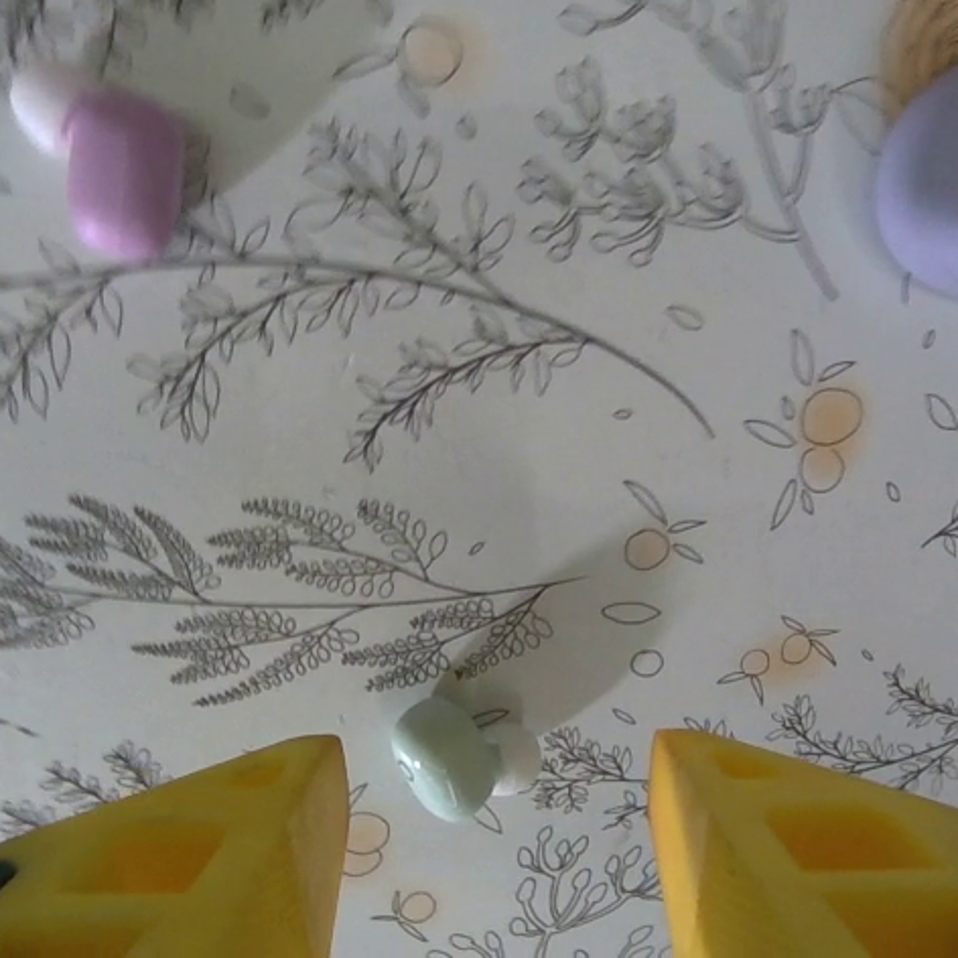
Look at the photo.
The true length of the lilac case at (126,145), not its pixel size, is 2.1 cm.
The lilac case at (126,145) measures 1.4 cm across.
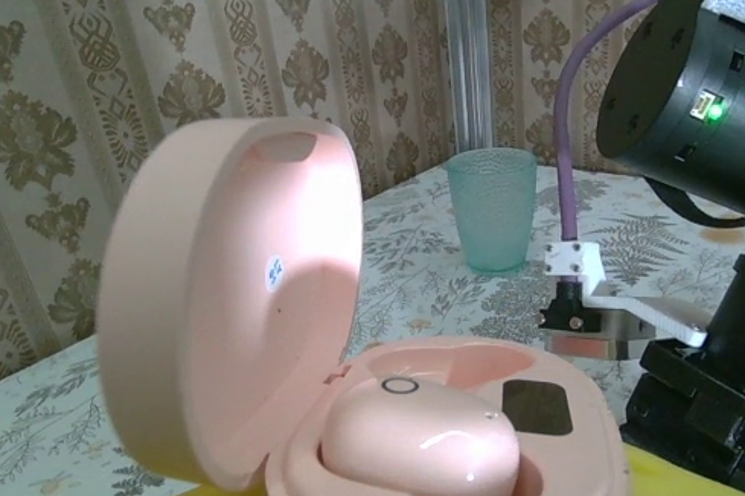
The true length of the pink earbud at (421,438), not its pixel size, is 2.1 cm.
